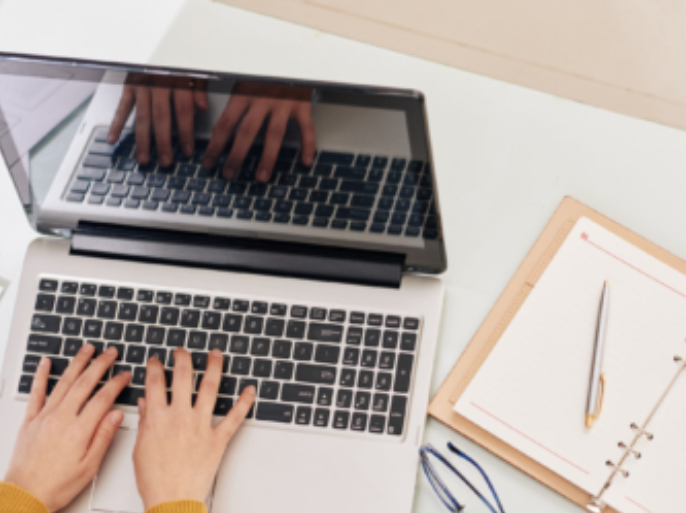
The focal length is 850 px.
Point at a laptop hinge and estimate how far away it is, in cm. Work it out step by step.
Location: (237, 256)
Endpoints: (73, 235), (402, 268)
Apparent span = sqrt((402 - 73)**2 + (268 - 235)**2) = 331 px
True span ~ 30.1 cm
Distance from the camera = focal length * true span / apparent span = 850 * 30.1 / 331 = 77.3 cm
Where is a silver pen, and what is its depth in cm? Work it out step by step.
Location: (598, 363)
Endpoints: (592, 425), (606, 281)
Apparent span = sqrt((606 - 592)**2 + (425 - 281)**2) = 145 px
True span ~ 12.9 cm
Distance from the camera = focal length * true span / apparent span = 850 * 12.9 / 145 = 75.6 cm
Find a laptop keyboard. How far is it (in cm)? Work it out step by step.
Location: (250, 340)
Endpoints: (31, 320), (410, 378)
Apparent span = sqrt((410 - 31)**2 + (378 - 320)**2) = 383 px
True span ~ 34.4 cm
Distance from the camera = focal length * true span / apparent span = 850 * 34.4 / 383 = 76.3 cm
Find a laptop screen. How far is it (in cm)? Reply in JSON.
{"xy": [215, 155], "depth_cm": 67.0}
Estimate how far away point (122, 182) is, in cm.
71.6
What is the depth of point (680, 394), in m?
0.761
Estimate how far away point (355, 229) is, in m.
0.736
